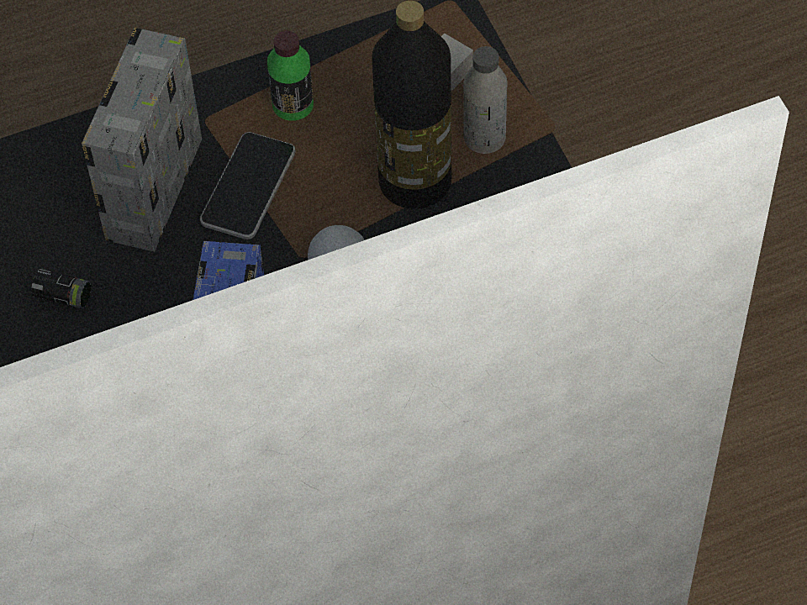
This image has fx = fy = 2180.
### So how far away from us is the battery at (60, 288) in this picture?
About 8.2 feet

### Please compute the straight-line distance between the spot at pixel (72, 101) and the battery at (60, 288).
About 4.4 feet

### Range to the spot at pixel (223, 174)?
About 8.6 feet

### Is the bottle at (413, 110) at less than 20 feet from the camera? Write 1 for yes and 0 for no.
1

